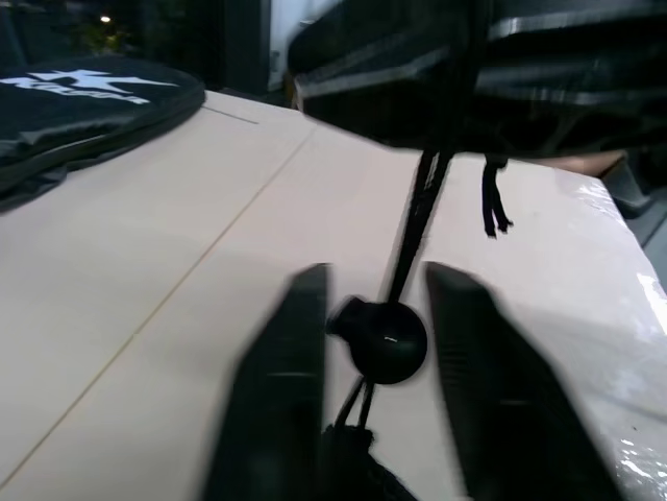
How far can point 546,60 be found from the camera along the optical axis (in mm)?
62

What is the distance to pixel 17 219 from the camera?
324 mm

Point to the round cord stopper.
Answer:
(385, 339)

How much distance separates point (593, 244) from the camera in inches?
16.22

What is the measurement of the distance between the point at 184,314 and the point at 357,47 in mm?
237

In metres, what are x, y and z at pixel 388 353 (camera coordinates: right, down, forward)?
(0.012, 0.022, 0.091)

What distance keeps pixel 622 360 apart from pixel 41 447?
35.6cm

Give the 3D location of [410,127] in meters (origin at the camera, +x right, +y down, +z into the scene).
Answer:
(0.013, -0.021, 0.070)

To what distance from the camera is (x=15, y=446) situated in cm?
18.9

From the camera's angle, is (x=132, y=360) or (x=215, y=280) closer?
(x=132, y=360)

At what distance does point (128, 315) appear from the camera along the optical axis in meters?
0.260

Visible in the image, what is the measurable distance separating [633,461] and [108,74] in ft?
2.087

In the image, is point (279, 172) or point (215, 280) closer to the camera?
point (215, 280)

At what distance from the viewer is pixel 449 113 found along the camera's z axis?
0.065 m

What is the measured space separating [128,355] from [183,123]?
0.367 meters

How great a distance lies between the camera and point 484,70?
6.1cm

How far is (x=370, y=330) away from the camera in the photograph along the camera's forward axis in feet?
0.304

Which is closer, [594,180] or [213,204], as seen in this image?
[213,204]
